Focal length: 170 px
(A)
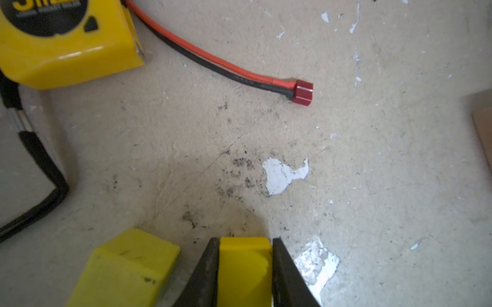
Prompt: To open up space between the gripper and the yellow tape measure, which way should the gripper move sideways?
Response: right

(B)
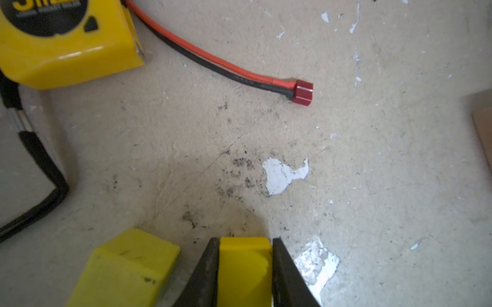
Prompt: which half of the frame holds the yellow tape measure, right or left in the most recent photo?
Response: left

